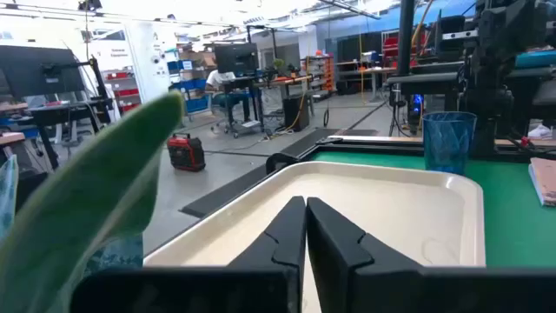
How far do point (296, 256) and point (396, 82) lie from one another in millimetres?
1148

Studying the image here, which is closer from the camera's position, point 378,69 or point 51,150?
point 51,150

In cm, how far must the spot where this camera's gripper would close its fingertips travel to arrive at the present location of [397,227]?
33.3

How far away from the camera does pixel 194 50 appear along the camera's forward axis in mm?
6044

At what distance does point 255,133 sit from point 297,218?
501.2cm

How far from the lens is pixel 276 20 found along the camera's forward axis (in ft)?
20.011

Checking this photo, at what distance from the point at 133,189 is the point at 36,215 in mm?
19

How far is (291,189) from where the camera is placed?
1.839ft

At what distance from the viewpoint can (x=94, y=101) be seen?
9.700ft

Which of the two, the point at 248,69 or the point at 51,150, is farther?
the point at 248,69

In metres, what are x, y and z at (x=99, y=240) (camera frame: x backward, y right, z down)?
(-0.069, -0.044, 0.020)

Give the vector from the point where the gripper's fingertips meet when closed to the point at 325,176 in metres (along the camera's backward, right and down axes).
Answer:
(-0.490, 0.085, 0.017)

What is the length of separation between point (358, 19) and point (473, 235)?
21.392 ft

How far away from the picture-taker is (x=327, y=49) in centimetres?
614.1

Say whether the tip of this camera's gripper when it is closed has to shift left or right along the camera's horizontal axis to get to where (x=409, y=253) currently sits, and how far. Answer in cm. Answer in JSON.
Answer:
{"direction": "right", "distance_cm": 14.7}

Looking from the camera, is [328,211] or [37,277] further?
[328,211]

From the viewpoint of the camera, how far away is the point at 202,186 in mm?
3076

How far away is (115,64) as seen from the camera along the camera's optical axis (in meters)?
5.367

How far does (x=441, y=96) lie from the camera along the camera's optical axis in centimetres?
108.8

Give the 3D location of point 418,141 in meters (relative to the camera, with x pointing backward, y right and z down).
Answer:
(-0.696, 0.342, -0.045)

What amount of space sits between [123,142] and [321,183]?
517 mm

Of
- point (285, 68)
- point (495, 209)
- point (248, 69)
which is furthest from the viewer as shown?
point (285, 68)

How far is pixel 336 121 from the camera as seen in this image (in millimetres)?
4969

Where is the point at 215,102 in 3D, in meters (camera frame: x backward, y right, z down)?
(-5.309, -1.218, -1.076)

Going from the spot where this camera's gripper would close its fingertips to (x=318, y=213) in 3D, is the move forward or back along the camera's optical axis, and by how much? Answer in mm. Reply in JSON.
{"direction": "back", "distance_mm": 21}

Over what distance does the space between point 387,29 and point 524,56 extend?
5.789m

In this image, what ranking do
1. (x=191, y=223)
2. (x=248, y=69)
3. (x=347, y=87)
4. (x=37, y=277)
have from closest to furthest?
(x=37, y=277) < (x=191, y=223) < (x=248, y=69) < (x=347, y=87)
